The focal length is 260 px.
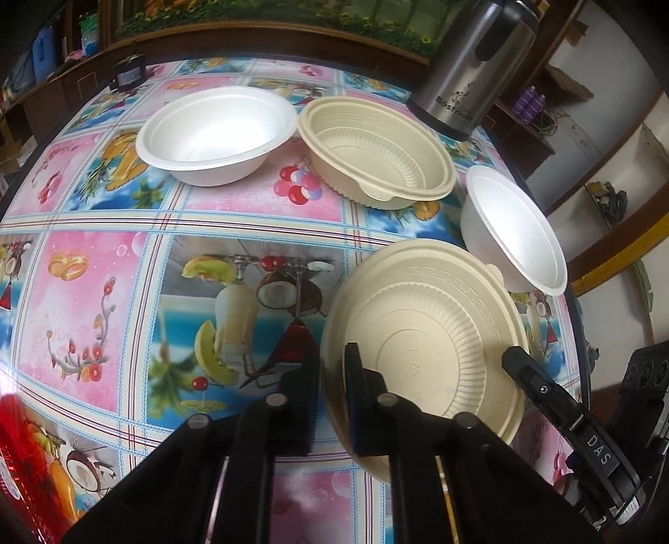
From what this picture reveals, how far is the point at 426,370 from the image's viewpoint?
6.21 inches

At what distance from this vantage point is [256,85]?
26.9 centimetres

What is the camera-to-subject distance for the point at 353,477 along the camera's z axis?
0.400 ft

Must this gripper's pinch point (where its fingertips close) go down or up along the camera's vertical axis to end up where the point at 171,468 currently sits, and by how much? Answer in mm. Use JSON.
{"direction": "down", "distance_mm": 17}

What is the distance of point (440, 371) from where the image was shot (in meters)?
0.160

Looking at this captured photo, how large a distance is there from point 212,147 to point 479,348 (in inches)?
11.05

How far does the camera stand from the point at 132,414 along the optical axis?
10.3 centimetres

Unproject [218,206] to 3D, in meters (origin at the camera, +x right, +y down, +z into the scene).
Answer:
(-0.085, -0.058, 0.174)

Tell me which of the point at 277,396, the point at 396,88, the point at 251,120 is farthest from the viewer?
the point at 396,88

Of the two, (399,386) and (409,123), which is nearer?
(399,386)

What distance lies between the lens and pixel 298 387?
8.9 centimetres

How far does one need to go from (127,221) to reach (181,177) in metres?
0.056

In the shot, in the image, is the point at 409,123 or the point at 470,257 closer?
the point at 470,257

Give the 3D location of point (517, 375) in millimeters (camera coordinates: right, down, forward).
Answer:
(118, 58, 124)

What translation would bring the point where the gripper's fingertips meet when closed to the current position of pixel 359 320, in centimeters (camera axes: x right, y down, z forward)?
(1.7, -1.3, 1.6)

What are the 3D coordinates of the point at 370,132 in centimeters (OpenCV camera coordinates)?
(4.2, -16.3, 24.1)

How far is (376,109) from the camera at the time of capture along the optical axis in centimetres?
22.3

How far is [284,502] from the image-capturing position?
10.6 centimetres

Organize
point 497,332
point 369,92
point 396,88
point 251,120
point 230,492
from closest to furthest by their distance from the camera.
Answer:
point 230,492, point 497,332, point 251,120, point 369,92, point 396,88

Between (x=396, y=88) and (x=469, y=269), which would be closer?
(x=469, y=269)

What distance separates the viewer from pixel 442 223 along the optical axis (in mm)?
231

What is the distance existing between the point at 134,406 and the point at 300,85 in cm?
41.1

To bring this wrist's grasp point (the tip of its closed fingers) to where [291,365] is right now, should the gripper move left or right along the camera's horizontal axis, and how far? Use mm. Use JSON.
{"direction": "left", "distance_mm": 23}

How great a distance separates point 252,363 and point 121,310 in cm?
9.6

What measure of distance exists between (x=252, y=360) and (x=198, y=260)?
2.94 inches

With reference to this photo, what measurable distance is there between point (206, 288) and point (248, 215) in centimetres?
6.3

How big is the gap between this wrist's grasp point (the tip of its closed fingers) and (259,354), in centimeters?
4.3
